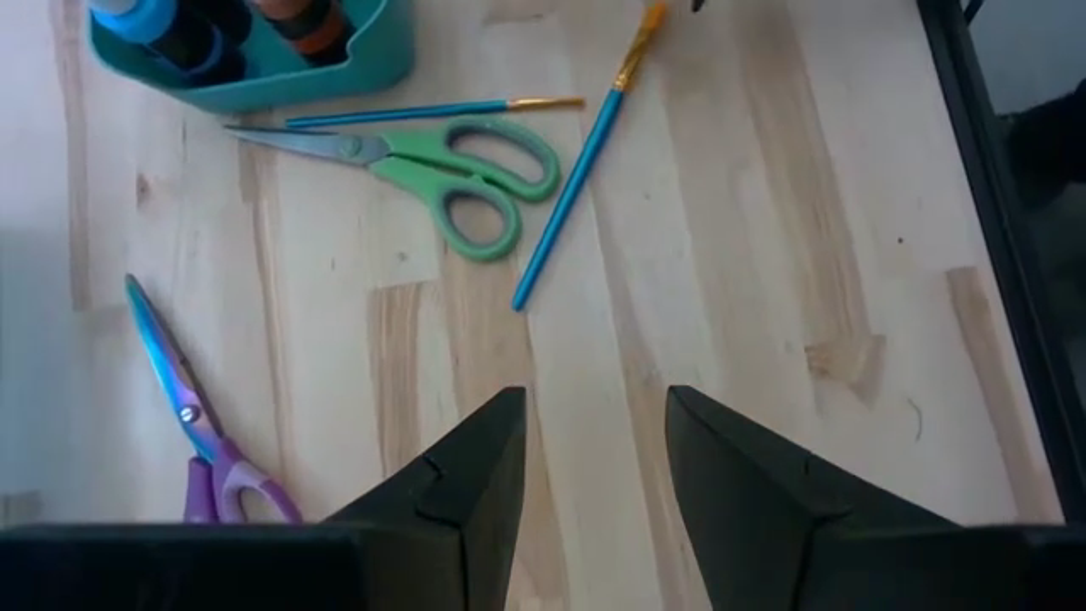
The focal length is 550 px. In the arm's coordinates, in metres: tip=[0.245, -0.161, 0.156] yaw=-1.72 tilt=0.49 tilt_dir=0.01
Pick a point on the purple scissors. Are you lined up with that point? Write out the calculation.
Purple scissors: at (201, 431)
Where the gripper would land: (597, 394)
Offset right in the picture ≈ -0.210 m
Offset up in the picture ≈ -0.019 m
Picture right, in the arm's axes = (cos(yaw), sin(yaw)) = (cos(-1.72), sin(-1.72)) = (-0.149, -0.989)
Picture up, in the arm's axes = (-sin(yaw), cos(yaw)) = (0.989, -0.149)
Move = offset right × picture right + offset up × picture up = -0.210 × (-0.149, -0.989) + (-0.019) × (0.989, -0.149) = (0.012, 0.211) m
New position = tip + move = (0.245, -0.161) + (0.012, 0.211) = (0.257, 0.050) m
Distance to move = √(0.012² + 0.211²) = 0.211 m
Lined up (within 0.02 m)? 0.211 ≥ 0.02, so no
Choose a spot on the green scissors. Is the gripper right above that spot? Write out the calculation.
Green scissors: at (445, 170)
Where the gripper would land: (597, 394)
Offset right in the picture ≈ -0.081 m
Offset up in the picture ≈ 0.121 m
Picture right, in the arm's axes = (cos(yaw), sin(yaw)) = (cos(-1.72), sin(-1.72)) = (-0.149, -0.989)
Picture up, in the arm's axes = (-sin(yaw), cos(yaw)) = (0.989, -0.149)
Move = offset right × picture right + offset up × picture up = -0.081 × (-0.149, -0.989) + 0.121 × (0.989, -0.149) = (0.132, 0.062) m
New position = tip + move = (0.245, -0.161) + (0.132, 0.062) = (0.377, -0.099) m
Distance to move = √(0.132² + 0.062²) = 0.146 m
Lined up (within 0.02 m)? 0.146 ≥ 0.02, so no
